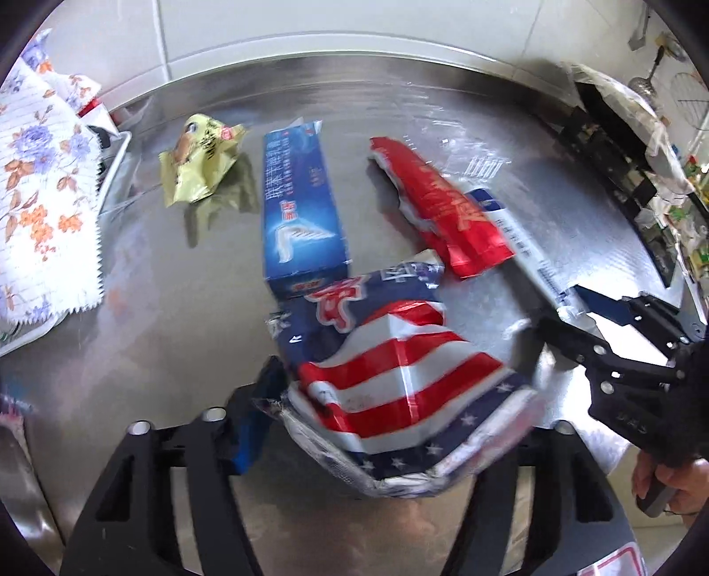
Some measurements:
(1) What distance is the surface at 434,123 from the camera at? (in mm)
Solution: It's 261 mm away.
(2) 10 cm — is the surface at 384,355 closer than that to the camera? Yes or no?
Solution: Yes
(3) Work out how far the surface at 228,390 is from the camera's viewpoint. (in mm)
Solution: I'd say 118 mm.
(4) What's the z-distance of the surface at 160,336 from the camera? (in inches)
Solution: Its depth is about 4.9 in.
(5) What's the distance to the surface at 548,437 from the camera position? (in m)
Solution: About 0.058 m.
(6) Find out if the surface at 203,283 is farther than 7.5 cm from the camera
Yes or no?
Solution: Yes
